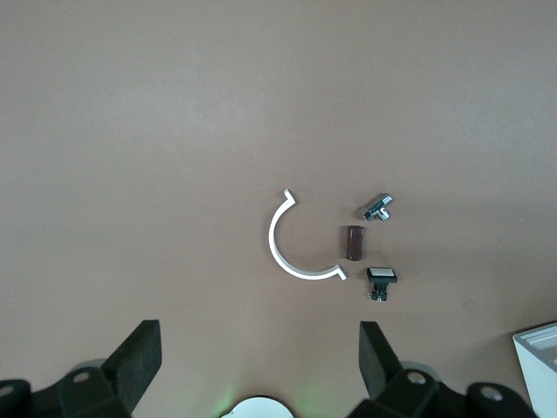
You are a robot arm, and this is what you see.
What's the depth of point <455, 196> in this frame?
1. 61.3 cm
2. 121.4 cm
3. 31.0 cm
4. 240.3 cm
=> 1
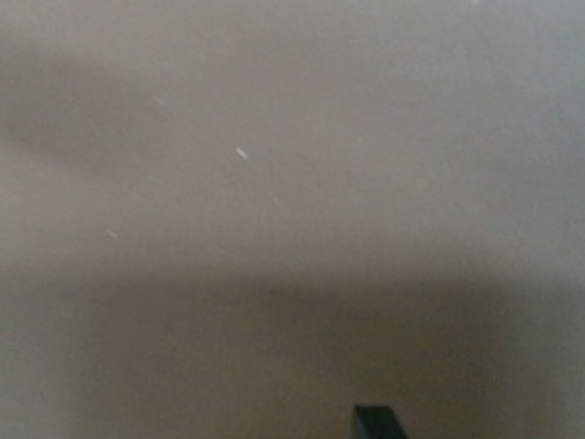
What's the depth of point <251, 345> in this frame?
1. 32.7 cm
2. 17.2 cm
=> 1
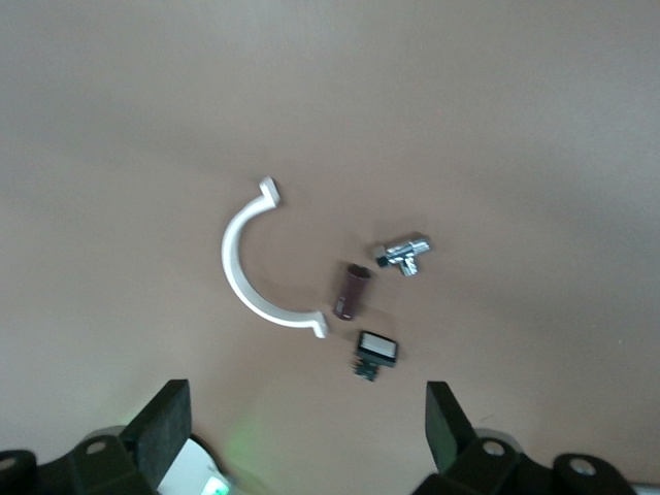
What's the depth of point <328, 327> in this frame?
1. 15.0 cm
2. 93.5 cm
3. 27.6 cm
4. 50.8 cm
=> 4
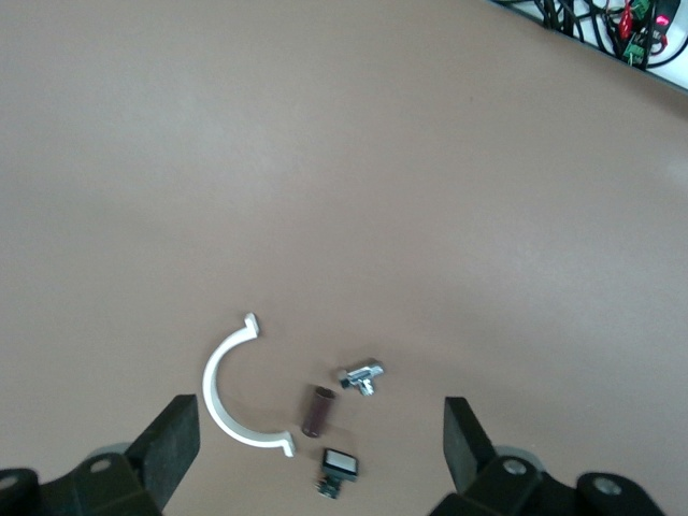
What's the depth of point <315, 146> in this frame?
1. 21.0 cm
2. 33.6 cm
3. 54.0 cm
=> 3
